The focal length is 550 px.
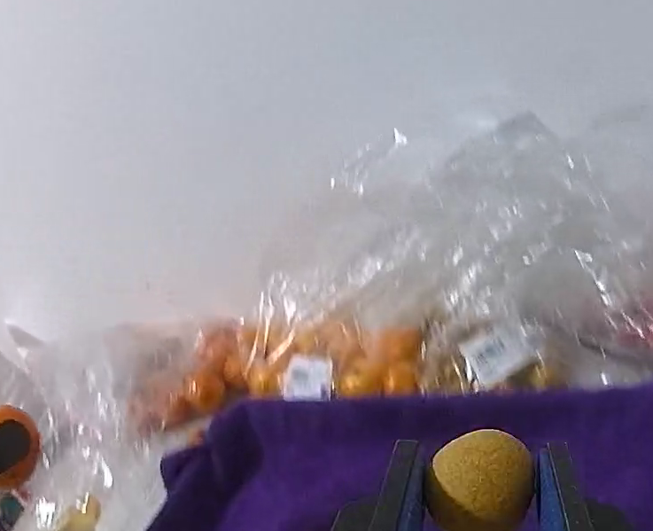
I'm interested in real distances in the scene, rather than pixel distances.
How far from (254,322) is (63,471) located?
0.764 ft

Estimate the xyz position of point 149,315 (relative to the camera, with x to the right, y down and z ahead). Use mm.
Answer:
(-220, 55, 643)

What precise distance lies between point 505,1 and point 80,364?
1.547ft

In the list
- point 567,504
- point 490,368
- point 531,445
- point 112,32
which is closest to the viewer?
point 567,504

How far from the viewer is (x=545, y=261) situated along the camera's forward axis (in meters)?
0.366

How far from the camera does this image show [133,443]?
1.484 ft

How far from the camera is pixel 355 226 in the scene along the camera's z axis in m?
0.461

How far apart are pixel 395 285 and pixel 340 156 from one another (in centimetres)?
12.8

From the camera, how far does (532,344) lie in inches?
13.42

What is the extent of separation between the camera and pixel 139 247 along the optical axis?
1.984 feet

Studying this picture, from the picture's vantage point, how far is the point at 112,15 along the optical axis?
1.646 ft

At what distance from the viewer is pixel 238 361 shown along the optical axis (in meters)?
0.512

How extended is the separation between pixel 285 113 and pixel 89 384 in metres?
0.300

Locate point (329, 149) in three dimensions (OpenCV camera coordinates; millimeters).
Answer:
(0, -103, 484)

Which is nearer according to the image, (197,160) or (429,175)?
(429,175)

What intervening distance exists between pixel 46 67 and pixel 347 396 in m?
0.510

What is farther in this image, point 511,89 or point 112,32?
point 112,32

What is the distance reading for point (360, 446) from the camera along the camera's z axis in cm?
36.4

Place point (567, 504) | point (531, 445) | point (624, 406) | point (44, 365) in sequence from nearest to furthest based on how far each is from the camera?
1. point (567, 504)
2. point (624, 406)
3. point (531, 445)
4. point (44, 365)

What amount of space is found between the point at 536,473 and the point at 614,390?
8.24 inches

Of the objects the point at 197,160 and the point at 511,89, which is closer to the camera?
the point at 511,89

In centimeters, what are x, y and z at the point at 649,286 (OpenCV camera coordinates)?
(20.8, 1.1, 30.9)

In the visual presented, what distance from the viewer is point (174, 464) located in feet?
1.232
